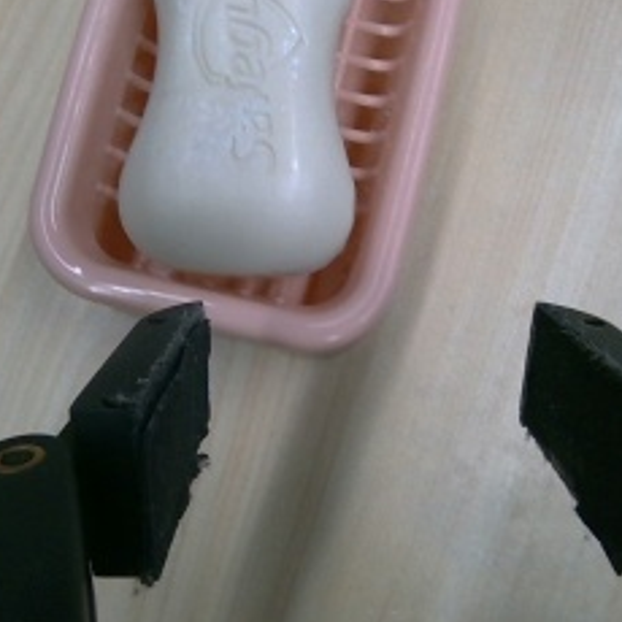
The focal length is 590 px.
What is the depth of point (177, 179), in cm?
11.7
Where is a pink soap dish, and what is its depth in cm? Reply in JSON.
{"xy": [309, 312], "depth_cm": 13.0}
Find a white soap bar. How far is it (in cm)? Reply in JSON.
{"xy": [233, 193], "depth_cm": 11.7}
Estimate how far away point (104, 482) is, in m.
0.07
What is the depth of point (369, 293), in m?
0.13
